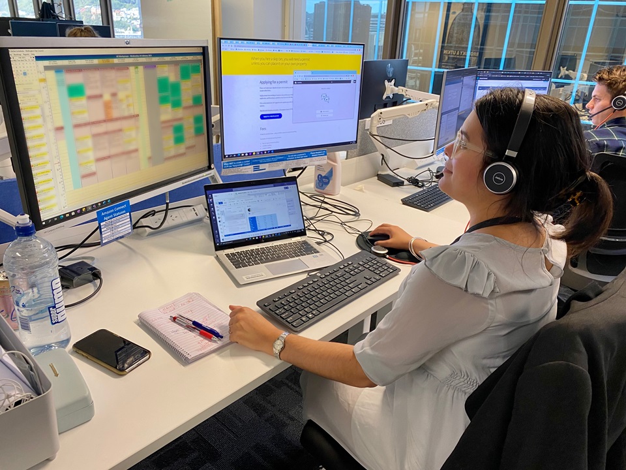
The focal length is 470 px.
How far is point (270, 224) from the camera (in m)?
1.295
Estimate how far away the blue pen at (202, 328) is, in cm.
95.3
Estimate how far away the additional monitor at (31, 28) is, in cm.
302.3
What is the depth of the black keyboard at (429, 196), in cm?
183.5
